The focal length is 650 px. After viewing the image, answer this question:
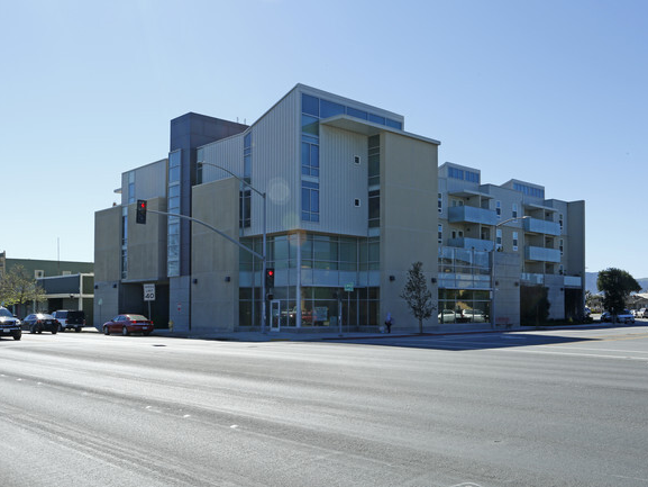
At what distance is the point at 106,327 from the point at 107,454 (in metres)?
41.7

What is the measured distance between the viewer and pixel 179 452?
7.47 m

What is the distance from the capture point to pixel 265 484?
6.19 meters

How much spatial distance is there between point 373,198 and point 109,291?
28.8 m

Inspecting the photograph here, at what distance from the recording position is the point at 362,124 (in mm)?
44494

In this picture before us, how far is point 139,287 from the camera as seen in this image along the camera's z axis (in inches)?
2391

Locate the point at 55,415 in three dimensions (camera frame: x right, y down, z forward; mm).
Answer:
(-4114, 2634, 10030)

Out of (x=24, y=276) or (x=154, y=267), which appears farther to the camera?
(x=24, y=276)

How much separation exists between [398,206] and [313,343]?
680 inches

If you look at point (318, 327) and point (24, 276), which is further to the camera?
point (24, 276)

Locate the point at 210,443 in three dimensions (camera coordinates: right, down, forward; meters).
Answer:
(-1.38, 2.43, 7.92)

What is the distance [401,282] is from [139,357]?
26.9m

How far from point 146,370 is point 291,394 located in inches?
244

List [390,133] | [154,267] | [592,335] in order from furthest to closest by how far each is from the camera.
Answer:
[154,267], [390,133], [592,335]

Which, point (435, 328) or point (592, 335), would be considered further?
point (435, 328)

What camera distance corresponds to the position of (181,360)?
20295 mm

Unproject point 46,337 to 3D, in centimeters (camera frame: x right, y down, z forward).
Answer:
(-1662, 565, 3922)

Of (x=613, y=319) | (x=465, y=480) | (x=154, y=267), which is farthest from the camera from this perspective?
(x=613, y=319)

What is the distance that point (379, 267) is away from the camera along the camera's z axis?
149 ft

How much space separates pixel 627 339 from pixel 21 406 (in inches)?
1248

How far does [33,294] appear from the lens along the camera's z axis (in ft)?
237

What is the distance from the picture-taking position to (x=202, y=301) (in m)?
49.5

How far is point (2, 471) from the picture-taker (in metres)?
6.84
